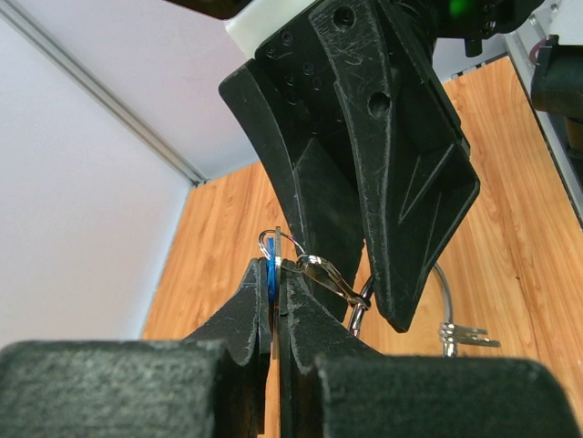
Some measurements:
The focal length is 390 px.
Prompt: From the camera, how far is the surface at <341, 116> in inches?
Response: 7.0 inches.

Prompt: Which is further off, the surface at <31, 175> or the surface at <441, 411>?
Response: The surface at <31, 175>.

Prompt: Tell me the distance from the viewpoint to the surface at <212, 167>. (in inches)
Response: 38.7 inches.

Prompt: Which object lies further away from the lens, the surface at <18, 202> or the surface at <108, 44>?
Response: The surface at <108, 44>.

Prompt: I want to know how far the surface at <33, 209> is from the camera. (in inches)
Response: 25.9 inches.

